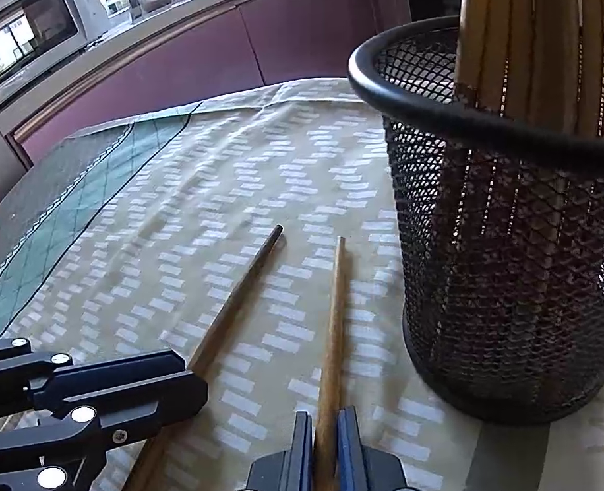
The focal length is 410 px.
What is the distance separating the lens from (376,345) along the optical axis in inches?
5.44

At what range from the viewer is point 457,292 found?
87mm

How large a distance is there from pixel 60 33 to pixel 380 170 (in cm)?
94.9

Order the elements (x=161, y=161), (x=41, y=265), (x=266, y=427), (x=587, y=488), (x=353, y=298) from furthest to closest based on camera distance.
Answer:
(x=161, y=161) → (x=41, y=265) → (x=353, y=298) → (x=266, y=427) → (x=587, y=488)

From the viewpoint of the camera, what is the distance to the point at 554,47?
0.278 feet

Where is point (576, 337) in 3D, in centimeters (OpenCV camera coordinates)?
(6.2, 1.8, 7.5)

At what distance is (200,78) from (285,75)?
411 mm

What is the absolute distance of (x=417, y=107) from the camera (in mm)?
59

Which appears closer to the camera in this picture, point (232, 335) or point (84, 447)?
point (84, 447)

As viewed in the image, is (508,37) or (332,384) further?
(332,384)

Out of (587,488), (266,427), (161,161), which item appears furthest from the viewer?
(161,161)

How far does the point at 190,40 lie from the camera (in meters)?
0.905

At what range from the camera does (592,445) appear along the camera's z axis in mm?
89

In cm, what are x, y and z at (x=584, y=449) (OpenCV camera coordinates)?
(8.7, 5.8, 9.0)

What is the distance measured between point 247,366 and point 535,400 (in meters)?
0.102

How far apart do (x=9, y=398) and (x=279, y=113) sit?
253 millimetres

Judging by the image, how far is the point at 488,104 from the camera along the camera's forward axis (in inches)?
3.91

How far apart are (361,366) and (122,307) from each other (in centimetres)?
12.8

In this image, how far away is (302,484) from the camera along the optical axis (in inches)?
3.12

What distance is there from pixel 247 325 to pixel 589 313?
0.126m

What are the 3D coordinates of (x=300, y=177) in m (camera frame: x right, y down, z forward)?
(-0.001, -0.039, 0.231)

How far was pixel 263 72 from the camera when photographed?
1185mm

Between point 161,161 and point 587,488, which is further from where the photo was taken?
point 161,161
